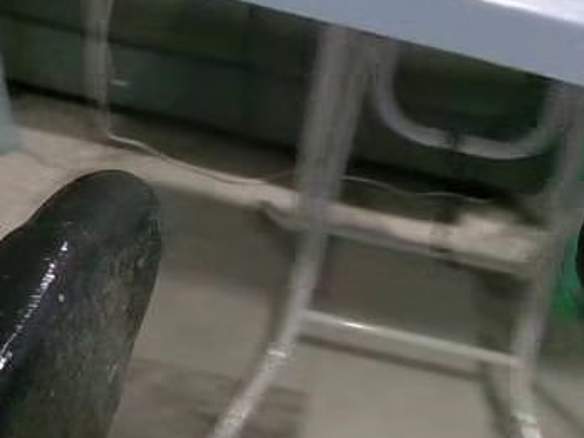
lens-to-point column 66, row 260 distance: 0.074 meters
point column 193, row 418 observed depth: 0.980 meters
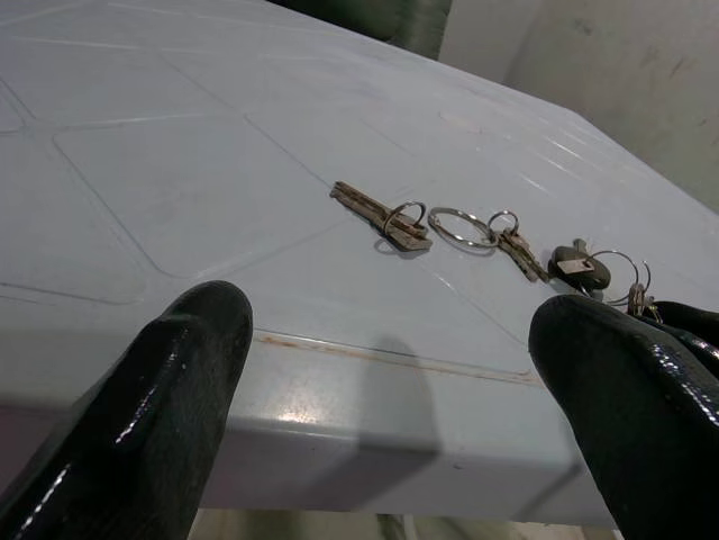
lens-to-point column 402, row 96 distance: 0.482 meters
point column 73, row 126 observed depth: 0.200 meters
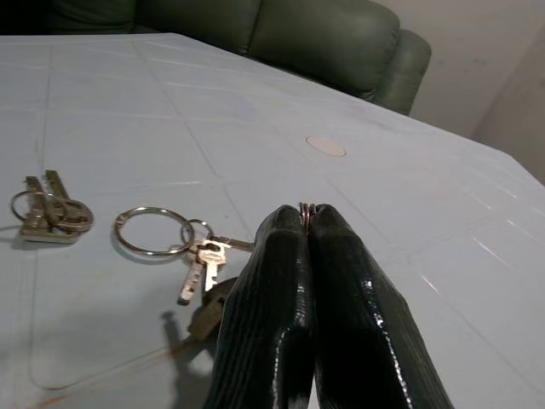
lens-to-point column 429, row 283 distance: 0.219 meters
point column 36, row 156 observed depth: 0.206 meters
